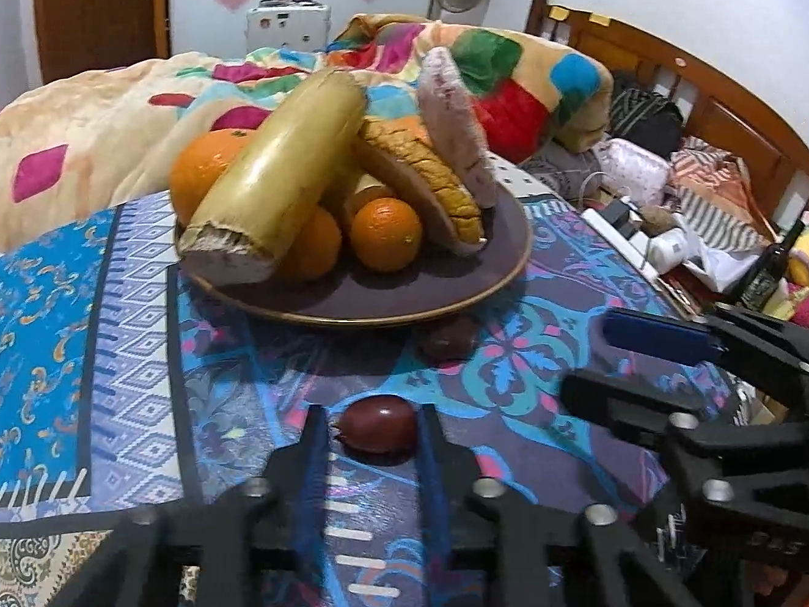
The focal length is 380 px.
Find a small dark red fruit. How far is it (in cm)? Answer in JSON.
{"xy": [374, 425], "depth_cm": 11.5}
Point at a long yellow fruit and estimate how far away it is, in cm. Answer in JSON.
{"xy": [252, 215], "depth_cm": 11.1}
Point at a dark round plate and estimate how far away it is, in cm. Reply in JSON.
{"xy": [439, 284], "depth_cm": 16.8}
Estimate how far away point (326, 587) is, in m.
0.090
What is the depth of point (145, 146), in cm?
36.7
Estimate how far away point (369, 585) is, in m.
0.091
